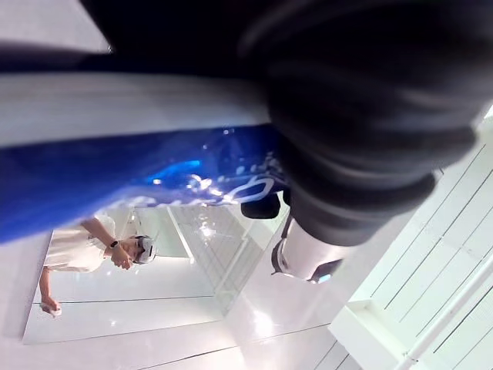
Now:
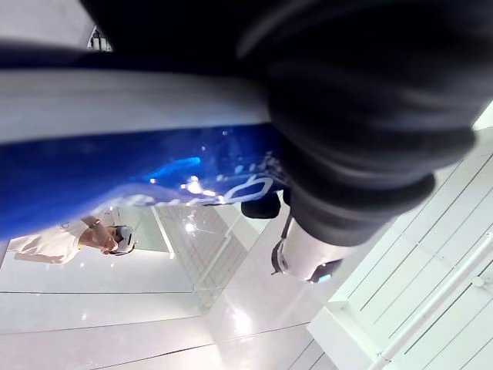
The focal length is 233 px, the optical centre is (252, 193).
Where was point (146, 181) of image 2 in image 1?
on the gripper
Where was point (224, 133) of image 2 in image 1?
on the gripper
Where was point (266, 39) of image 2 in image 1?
on the gripper
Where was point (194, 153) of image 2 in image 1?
on the gripper
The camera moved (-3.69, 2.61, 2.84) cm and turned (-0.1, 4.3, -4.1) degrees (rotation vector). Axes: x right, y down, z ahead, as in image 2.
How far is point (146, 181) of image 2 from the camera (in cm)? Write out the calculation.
Same point in image 1: it moves with the camera, so can't triangulate
Depth by eye ≈ 7.2 cm
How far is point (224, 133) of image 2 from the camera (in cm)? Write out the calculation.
Same point in image 1: it moves with the camera, so can't triangulate
Depth by eye ≈ 7.3 cm
